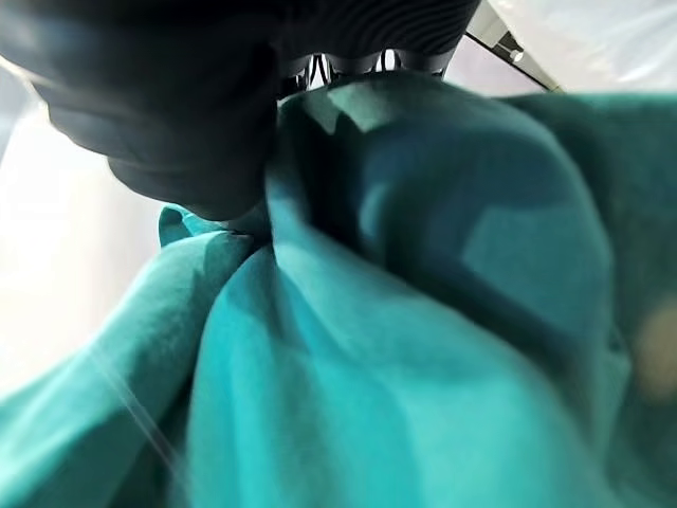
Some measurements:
range to the surface at column 242, row 165: 2.7 inches
the surface at column 626, row 228 z-depth: 3.0 inches
lens-to-surface at column 635, row 441 distance: 3.2 inches
measured distance the surface at column 635, row 441 to the surface at column 494, row 150: 3.1 inches
the surface at column 494, row 150 camera depth: 2.5 inches
